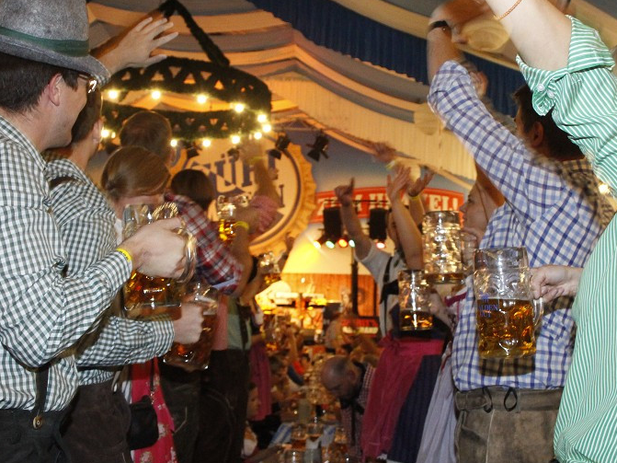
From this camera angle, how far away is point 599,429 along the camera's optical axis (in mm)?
1106

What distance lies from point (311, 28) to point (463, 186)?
6.93 metres

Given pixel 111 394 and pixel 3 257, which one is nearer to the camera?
pixel 3 257

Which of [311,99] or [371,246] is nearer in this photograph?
[371,246]

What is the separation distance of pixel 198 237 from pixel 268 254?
74.4 inches

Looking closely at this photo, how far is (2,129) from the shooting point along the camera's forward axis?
1.38 meters

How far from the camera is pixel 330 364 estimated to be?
4616 mm

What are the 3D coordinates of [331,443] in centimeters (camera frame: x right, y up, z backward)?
(13, -120, -456)

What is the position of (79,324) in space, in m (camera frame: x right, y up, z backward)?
(-0.37, -0.15, -1.30)

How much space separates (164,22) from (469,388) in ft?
4.04

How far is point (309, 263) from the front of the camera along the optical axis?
13.8m

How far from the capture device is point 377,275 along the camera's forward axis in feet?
13.8

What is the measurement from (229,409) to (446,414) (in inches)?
57.7

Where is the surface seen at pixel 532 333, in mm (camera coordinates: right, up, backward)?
(392, -178, -1377)

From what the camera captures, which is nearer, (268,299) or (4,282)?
(4,282)

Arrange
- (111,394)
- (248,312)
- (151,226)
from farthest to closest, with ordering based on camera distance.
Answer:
(248,312) → (111,394) → (151,226)

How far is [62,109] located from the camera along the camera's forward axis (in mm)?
1510

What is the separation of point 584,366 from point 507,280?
9.4 inches

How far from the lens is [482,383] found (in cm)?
173

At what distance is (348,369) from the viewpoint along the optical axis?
4675 millimetres

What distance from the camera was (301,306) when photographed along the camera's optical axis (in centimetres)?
1323

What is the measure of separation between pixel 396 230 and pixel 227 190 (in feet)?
32.8

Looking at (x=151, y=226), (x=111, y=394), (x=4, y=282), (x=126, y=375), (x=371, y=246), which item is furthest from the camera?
(x=371, y=246)
